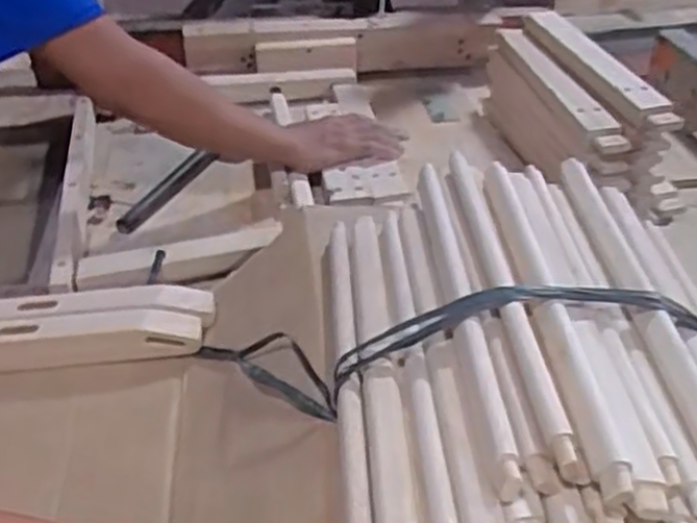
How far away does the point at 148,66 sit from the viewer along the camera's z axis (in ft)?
2.862

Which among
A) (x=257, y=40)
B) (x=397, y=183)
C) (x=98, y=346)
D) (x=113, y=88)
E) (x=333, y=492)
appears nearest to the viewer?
(x=333, y=492)

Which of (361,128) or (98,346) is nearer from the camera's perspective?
(98,346)

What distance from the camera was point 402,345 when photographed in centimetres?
61.1

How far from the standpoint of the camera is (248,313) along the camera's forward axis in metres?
0.801

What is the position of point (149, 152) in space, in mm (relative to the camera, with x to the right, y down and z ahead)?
(-281, -153, 1147)

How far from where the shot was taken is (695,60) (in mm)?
1227

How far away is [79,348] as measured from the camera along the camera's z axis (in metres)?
0.773

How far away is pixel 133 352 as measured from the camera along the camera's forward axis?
781mm

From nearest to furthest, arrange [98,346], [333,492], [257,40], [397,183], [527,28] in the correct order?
[333,492] → [98,346] → [397,183] → [527,28] → [257,40]

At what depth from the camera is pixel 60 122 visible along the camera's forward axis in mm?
1209

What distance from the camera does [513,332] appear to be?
587mm

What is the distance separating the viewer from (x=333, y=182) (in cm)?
102.2

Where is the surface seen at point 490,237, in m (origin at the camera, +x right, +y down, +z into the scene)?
(0.131, -0.022, 0.718)

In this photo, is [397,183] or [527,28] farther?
[527,28]

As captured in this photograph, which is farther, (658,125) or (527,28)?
(527,28)

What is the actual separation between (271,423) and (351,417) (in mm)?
88

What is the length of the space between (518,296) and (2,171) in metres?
0.800

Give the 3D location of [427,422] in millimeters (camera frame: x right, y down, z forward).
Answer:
(58, 118, 563)

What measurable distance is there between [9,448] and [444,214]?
46.1cm

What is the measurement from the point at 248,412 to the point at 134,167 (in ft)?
1.833

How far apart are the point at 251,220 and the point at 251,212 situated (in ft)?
0.055

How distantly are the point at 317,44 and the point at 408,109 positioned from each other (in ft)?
0.609
